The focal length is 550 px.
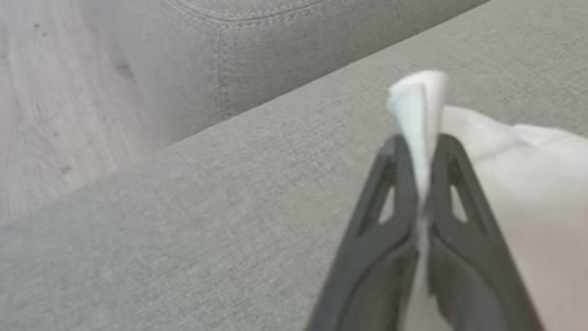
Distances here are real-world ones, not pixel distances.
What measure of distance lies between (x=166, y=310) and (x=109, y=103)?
702 millimetres

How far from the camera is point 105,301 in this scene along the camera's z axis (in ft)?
0.779

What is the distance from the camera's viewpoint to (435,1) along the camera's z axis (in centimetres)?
43.8

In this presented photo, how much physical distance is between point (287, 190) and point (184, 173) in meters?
0.055

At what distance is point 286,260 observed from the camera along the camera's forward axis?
0.748ft

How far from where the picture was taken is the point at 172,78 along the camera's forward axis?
46.1 cm

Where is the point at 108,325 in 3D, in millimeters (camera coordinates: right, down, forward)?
(-66, 59, 229)

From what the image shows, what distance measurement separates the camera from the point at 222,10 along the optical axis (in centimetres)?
42.0

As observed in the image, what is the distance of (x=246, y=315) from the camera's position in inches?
8.51

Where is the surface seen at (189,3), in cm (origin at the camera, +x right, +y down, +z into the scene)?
(-7.7, -12.3, 43.3)

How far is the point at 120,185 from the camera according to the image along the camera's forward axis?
289 mm

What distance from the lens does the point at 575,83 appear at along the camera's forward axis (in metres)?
0.258

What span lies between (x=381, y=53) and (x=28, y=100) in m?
0.719

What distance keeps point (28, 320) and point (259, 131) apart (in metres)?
0.124

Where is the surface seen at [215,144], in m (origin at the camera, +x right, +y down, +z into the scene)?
(-0.038, -0.011, 0.293)

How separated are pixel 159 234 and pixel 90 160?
0.597m

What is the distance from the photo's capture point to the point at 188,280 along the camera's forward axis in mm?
234
